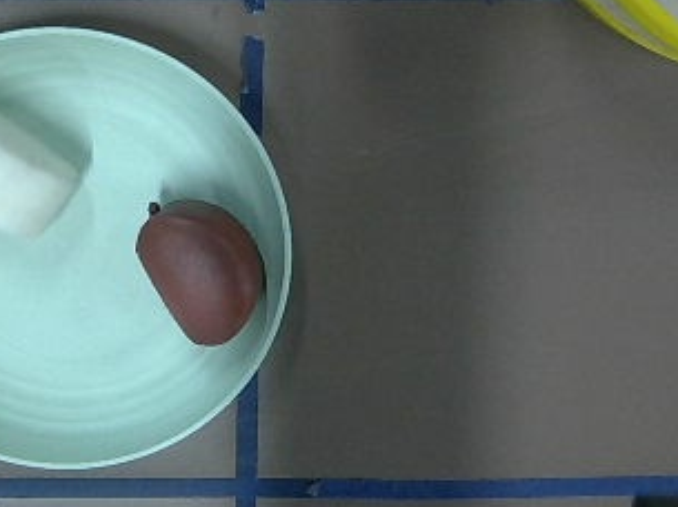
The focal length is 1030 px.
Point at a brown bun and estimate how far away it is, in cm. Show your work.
Position in the image: (203, 270)
Edges: (169, 205), (242, 327)
Size in pixels = sqrt((242 - 169)**2 + (327 - 205)**2) = 142 px
True size ~ 6.1 cm
Distance = focal length * true size / size in pixels = 1030 * 6.1 / 142 = 44.2 cm
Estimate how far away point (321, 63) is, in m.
0.463
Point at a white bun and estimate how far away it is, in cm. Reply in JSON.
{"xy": [12, 170], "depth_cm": 43.1}
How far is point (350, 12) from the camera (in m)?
0.458
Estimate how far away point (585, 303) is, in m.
0.486
